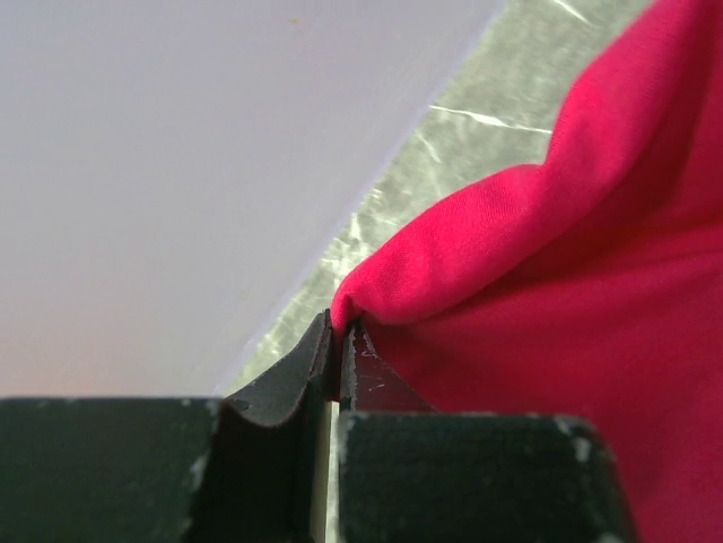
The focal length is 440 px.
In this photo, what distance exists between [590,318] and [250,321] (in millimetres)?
238

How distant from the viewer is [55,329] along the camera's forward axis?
259 mm

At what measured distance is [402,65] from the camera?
26.6 centimetres

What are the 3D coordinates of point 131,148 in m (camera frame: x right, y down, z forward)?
(-0.118, -0.065, 0.226)

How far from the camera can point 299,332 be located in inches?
11.70

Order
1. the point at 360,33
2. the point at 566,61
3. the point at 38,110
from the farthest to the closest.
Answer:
the point at 360,33 → the point at 566,61 → the point at 38,110

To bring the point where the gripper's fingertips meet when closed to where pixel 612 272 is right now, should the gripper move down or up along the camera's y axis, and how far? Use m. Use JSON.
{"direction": "up", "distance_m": 0.018}

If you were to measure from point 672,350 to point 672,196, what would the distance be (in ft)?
0.153

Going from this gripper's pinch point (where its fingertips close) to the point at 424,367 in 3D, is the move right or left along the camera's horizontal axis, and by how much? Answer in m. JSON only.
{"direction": "right", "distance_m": 0.027}

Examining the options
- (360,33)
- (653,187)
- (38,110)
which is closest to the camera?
(653,187)

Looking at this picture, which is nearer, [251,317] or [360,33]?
[360,33]

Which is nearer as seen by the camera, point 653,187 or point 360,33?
point 653,187

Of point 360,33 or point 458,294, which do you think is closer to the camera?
point 458,294

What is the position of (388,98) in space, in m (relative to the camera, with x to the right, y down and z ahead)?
(0.017, -0.109, 0.274)

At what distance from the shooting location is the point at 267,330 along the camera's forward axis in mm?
321

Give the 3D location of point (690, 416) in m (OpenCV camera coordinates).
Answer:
(0.099, 0.042, 0.130)

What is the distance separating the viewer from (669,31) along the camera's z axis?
0.321ft

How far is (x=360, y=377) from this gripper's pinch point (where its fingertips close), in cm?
5.8

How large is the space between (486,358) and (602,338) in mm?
36

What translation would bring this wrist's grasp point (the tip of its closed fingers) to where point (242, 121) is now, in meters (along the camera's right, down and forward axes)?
(-0.059, -0.102, 0.094)

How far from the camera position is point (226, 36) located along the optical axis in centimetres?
21.8

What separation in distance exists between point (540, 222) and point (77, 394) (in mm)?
306

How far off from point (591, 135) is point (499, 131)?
13.8 cm

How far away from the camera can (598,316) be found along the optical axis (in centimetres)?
13.4

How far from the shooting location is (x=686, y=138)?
4.38 inches

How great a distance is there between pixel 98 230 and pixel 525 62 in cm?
25.3

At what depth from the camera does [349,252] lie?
28.9 centimetres
